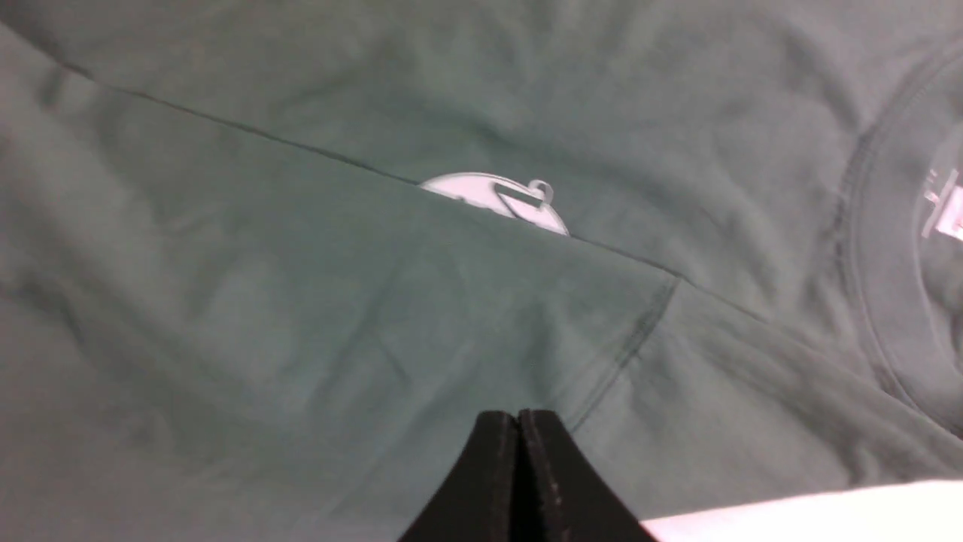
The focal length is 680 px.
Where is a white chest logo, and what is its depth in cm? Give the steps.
Pixel: (496, 199)
Endpoints: (494, 212), (505, 177)
Size in the image = sqrt((505 - 494)^2 + (212 - 177)^2) = 37 px
True size: about 1.4 cm
Depth = focal length * true size / size in the image = 680 * 1.4 / 37 = 25.7 cm
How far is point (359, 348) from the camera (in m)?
0.254
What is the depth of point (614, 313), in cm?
25.8
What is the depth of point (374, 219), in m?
0.259
